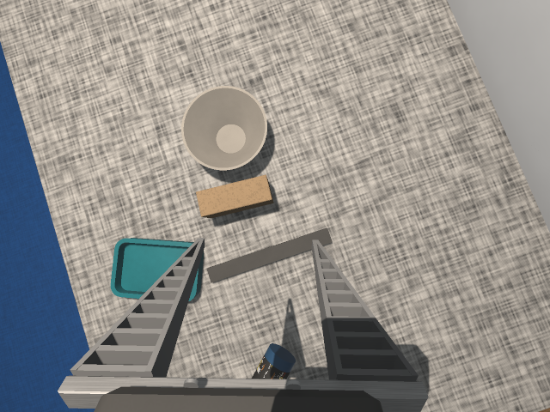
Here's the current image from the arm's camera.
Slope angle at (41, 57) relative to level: 0 deg
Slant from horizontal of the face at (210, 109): 56 deg
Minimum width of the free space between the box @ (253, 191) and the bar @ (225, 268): 7cm
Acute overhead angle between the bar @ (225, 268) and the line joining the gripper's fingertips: 20 deg
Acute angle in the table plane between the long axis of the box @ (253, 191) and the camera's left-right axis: 14 deg
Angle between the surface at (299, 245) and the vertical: 90 deg
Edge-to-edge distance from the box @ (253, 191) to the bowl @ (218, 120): 2cm
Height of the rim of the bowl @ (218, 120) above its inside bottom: 6cm
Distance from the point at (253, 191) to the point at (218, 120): 15cm
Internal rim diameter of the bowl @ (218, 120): 12cm
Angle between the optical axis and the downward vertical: 5 deg
